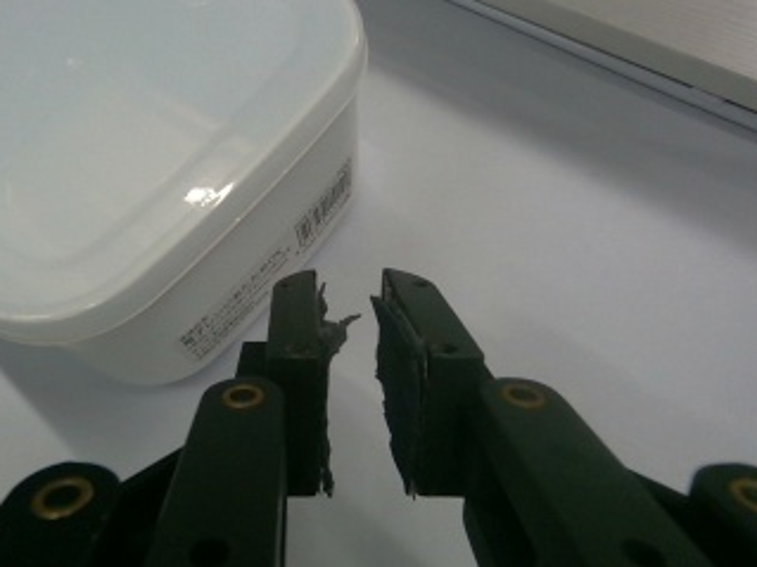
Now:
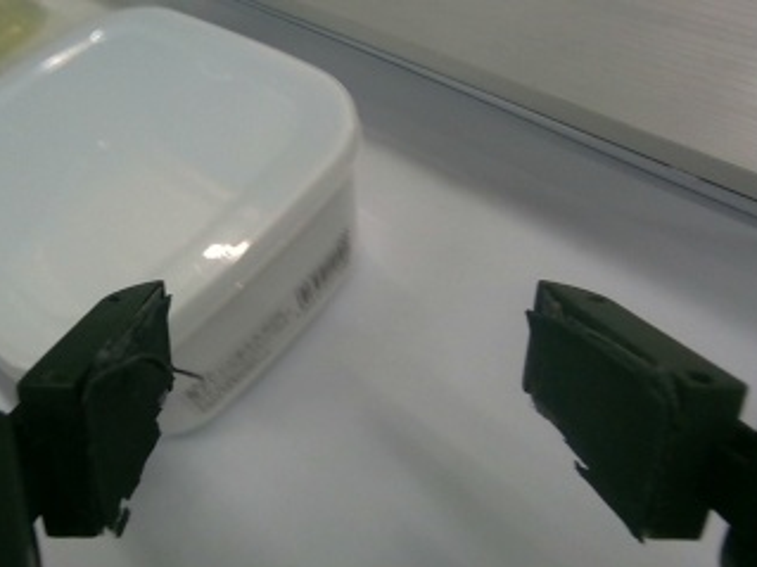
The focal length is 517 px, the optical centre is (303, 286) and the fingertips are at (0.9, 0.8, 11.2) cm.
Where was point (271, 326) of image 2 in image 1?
[270, 265]
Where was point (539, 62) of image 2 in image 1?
out of view
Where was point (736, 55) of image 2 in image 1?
out of view
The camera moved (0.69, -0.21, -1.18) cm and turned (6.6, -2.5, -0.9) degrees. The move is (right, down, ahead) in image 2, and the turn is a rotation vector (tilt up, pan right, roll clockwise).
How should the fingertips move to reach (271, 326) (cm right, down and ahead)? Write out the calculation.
Same point in image 1: (270, 265)
Lens distortion: small
With the camera's turn undone = (270, 265) rotated by (-6.6, 2.5, 0.9) degrees = (292, 324)
Parallax in x = 292 - 271 = 21 px
Pixels from centre = 292 - 303 = -11 px
Depth = (focal length * move right - pixels from centre * move ahead) / parallax = (517 * 0.69 - (-11) * (-1.18)) / 21 = (356.73 - 12.98) / 21 = 343.75 / 21 = 16.4 cm
Right of the camera = (x - centre x) * depth / focal length = (271 - 303) * 16.4 / 517 = -1.0 cm
Down from the camera = (y - centre y) * depth / focal length = (326 - 286) * 16.4 / 517 = 1.3 cm
From the fingertips = (right, down, depth) - fingertips = (-1.0, 1.3, 16.4) - (0.9, 0.8, 11.2) = (-1.9, 0.5, 5.2) cm
Between the fingers? no
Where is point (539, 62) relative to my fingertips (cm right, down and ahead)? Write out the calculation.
Same point in image 1: out of view, so can't triangulate
Depth ~ 20.6 cm
Right of the camera = (x - centre x) * depth / focal length = (539 - 303) * 20.6 / 517 = 9.4 cm
Down from the camera = (y - centre y) * depth / focal length = (62 - 286) * 20.6 / 517 = -8.9 cm
From the fingertips = (right, down, depth) - fingertips = (9.4, -8.9, 20.6) - (0.9, 0.8, 11.2) = (8.5, -9.7, 9.4) cm
Between the fingers? no
